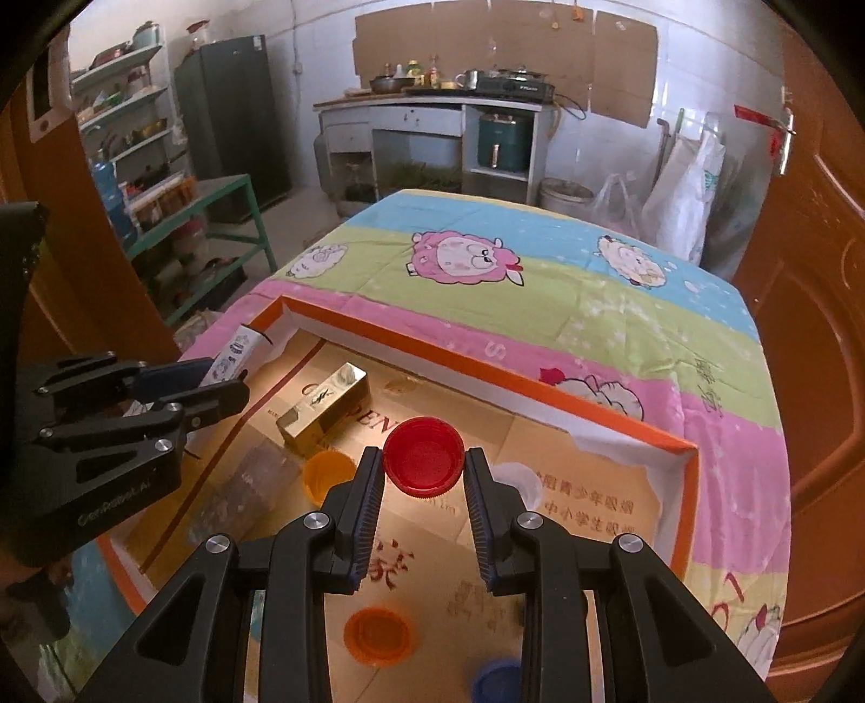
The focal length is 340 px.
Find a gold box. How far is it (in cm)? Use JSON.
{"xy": [304, 425], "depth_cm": 17.1}
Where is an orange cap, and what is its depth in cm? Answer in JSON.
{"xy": [377, 635], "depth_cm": 11.3}
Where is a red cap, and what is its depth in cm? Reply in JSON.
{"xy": [425, 452], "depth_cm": 12.6}
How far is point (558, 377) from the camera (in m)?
0.216
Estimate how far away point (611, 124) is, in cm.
117.7
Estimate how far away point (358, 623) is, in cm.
11.5
